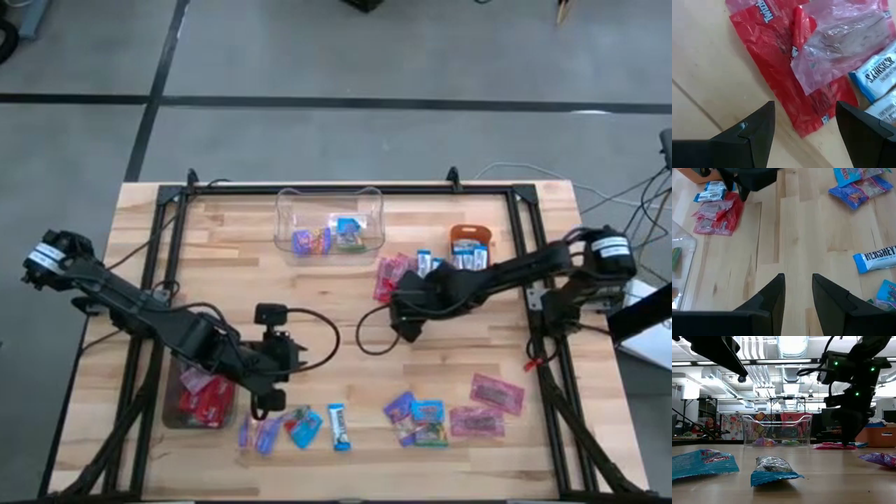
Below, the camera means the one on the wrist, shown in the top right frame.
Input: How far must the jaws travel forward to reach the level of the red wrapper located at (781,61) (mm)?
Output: Looks like 18 mm.
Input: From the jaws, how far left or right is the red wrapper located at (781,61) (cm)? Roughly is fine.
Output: Looks like 2 cm left.
